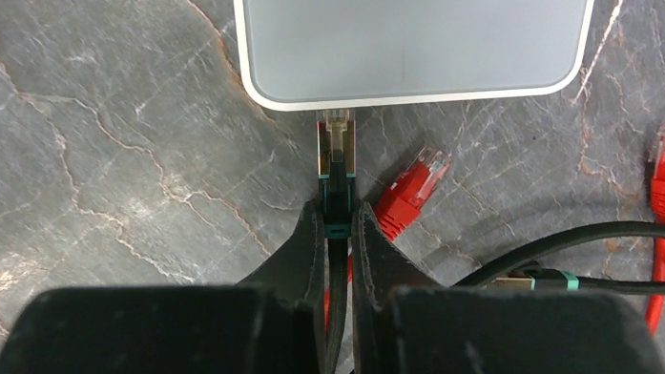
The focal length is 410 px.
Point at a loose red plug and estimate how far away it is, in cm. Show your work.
Location: (411, 188)
Opposite edges: (397, 177), (425, 203)
Size in pixels = √((425 - 397)² + (203 - 177)²) = 38 px
Actual size ≈ 1.4 cm
Depth = focal length · actual size / size in pixels = 410 · 1.4 / 38 = 15.1 cm
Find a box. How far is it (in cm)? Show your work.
Location: (411, 18)
Opposite edges: (236, 21), (590, 21)
Size in pixels = 590 - 236 = 354 px
Actual size ≈ 10.2 cm
Depth = focal length · actual size / size in pixels = 410 · 10.2 / 354 = 11.8 cm
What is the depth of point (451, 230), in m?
0.170
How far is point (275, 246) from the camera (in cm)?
15.6
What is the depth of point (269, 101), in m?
0.117
